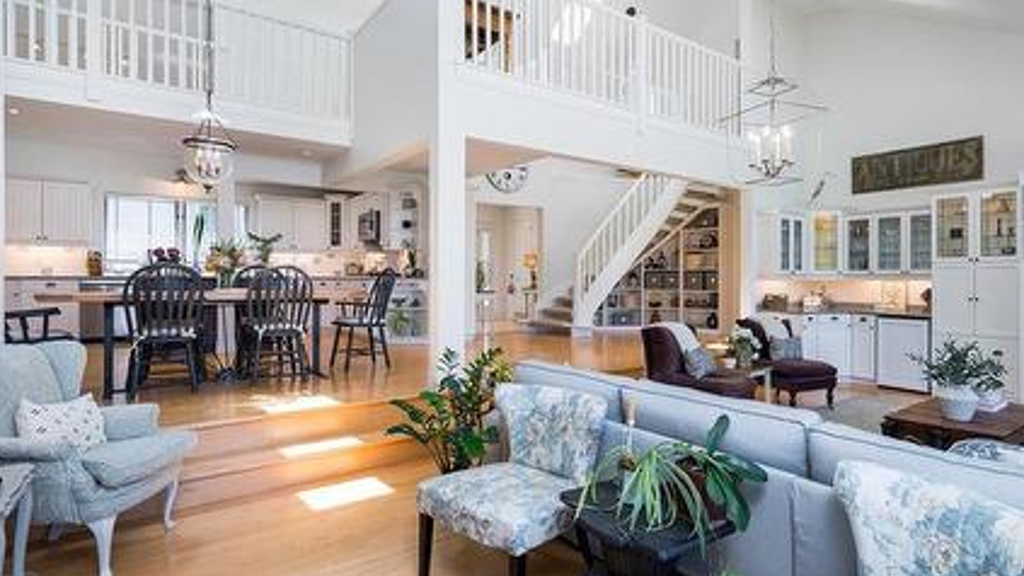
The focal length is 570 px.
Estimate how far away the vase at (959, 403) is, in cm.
332.2
